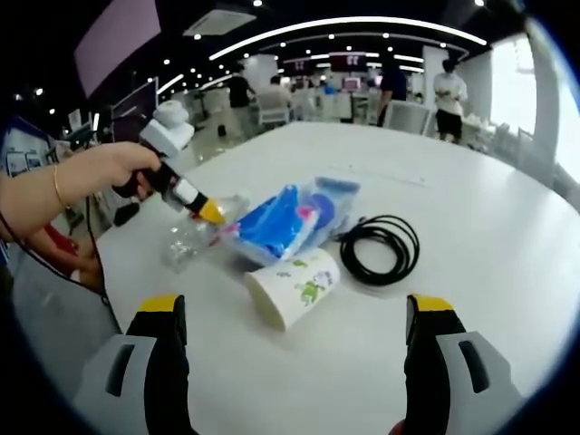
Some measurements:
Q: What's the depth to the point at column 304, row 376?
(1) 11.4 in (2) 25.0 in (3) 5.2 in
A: (3) 5.2 in
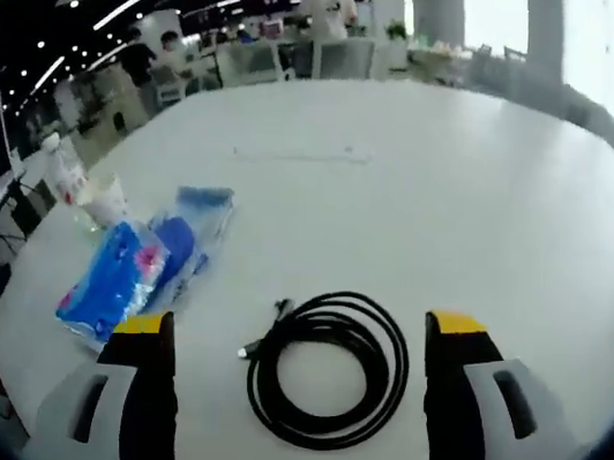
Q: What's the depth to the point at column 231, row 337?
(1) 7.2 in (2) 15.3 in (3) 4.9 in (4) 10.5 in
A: (1) 7.2 in
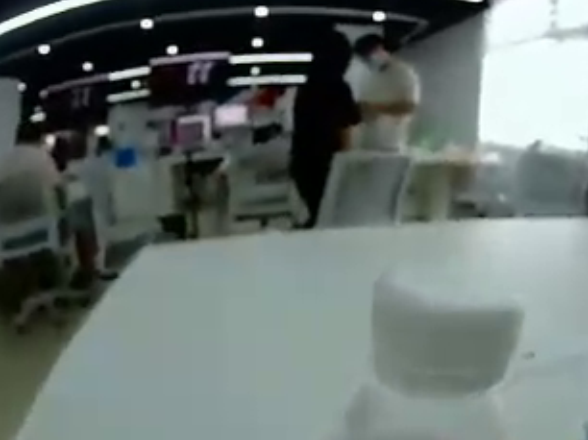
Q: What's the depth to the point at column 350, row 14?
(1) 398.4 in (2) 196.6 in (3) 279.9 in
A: (2) 196.6 in
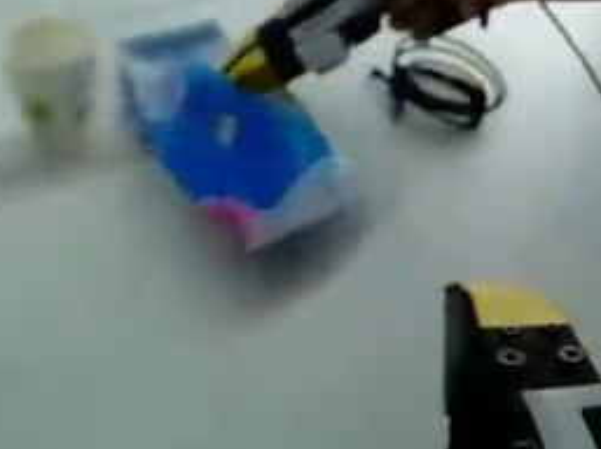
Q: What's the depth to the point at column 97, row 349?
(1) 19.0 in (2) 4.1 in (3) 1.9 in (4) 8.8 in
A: (4) 8.8 in
